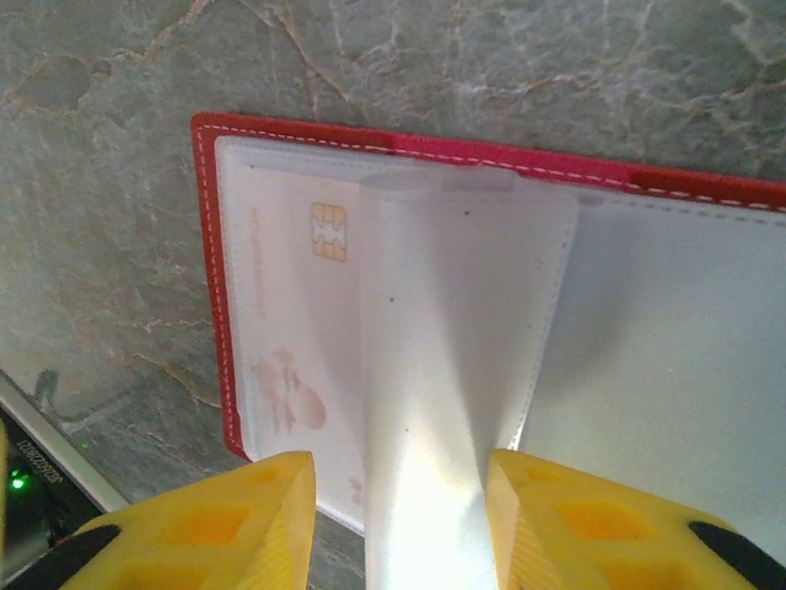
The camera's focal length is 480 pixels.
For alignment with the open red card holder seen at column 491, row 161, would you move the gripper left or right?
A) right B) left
A)
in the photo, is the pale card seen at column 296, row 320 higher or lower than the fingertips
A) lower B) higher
B)
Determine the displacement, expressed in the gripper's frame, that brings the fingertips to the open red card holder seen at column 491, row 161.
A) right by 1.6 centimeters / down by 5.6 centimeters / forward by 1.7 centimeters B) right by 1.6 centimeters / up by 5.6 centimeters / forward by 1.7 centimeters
B)
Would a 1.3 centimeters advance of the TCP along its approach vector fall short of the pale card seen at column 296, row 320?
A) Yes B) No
A)
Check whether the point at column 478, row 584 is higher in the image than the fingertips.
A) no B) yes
A)
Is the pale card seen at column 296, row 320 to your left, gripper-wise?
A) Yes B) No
A)
